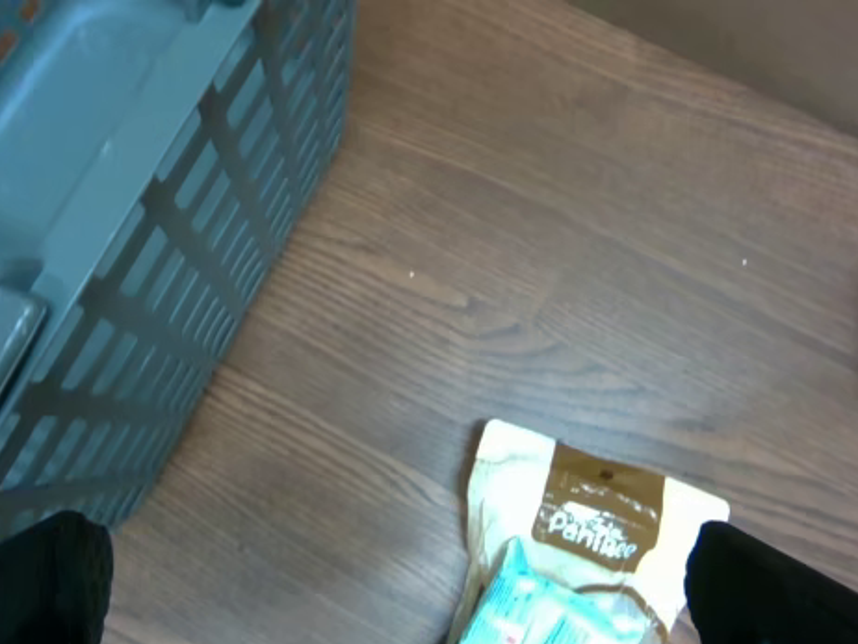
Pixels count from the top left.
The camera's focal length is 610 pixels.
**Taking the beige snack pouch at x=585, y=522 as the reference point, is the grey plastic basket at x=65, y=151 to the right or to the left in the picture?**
left

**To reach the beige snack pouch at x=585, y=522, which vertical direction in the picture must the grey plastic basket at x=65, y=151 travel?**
down

